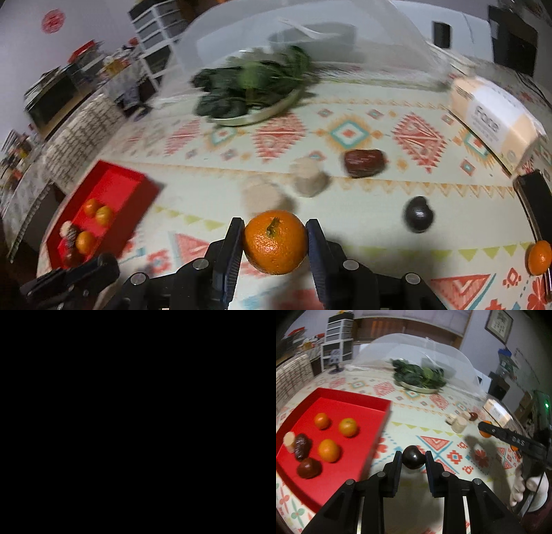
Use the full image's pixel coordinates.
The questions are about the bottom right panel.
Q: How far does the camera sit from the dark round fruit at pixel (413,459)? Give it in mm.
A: 110
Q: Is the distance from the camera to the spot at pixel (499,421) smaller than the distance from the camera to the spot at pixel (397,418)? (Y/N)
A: N
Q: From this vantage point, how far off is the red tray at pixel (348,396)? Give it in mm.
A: 207
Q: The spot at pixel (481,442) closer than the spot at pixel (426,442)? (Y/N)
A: N
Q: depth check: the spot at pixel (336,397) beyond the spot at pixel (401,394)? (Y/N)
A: N
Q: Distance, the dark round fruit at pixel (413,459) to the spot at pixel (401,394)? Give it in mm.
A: 238
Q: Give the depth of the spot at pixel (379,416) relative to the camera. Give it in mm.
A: 218
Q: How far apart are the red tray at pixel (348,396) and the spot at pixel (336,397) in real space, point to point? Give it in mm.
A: 44
